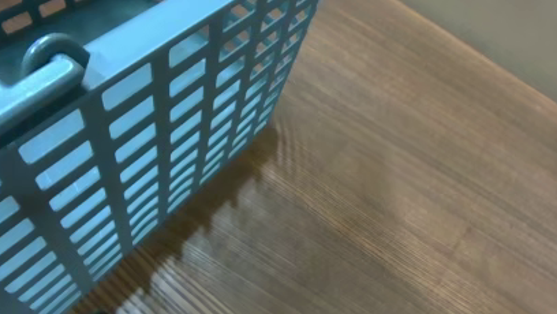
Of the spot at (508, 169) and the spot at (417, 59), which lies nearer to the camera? The spot at (508, 169)
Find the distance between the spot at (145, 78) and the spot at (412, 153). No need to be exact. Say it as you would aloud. Three hundred seventy millimetres
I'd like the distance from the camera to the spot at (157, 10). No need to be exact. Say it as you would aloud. One hundred seventy-four millimetres
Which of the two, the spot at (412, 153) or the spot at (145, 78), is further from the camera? The spot at (412, 153)
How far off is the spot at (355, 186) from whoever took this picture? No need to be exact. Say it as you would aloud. Four hundred sixty-nine millimetres
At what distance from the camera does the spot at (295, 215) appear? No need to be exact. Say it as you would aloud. Four hundred forty millimetres
